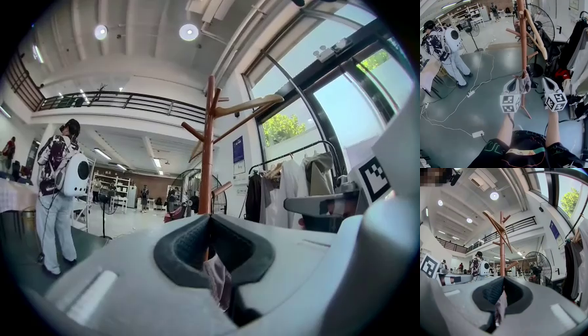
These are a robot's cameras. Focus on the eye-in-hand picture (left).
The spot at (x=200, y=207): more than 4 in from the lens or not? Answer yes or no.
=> yes
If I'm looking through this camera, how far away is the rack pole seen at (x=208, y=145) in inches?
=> about 11.5 in
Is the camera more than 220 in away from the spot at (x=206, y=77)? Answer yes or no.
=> no
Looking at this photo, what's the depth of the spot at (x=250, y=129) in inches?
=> about 62.2 in
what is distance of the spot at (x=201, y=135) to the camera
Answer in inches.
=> about 11.7 in
